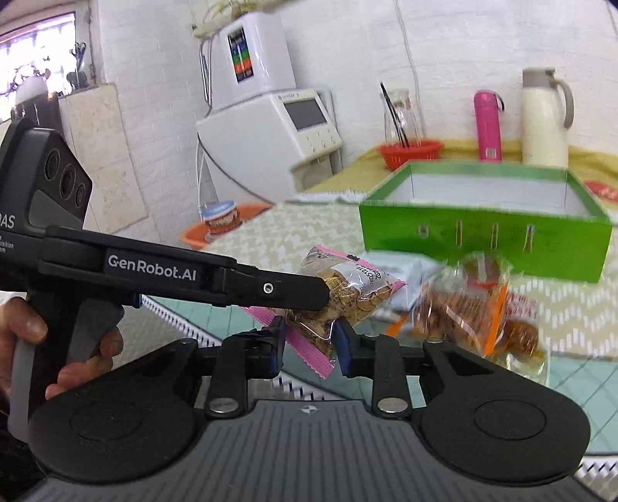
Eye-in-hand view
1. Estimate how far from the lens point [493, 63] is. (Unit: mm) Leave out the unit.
513
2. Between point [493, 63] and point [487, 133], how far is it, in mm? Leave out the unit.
210
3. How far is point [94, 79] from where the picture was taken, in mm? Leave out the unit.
678
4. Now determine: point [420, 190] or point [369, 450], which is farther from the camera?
point [420, 190]
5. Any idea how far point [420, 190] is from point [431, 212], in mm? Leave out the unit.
217
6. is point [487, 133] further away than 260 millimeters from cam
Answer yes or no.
yes
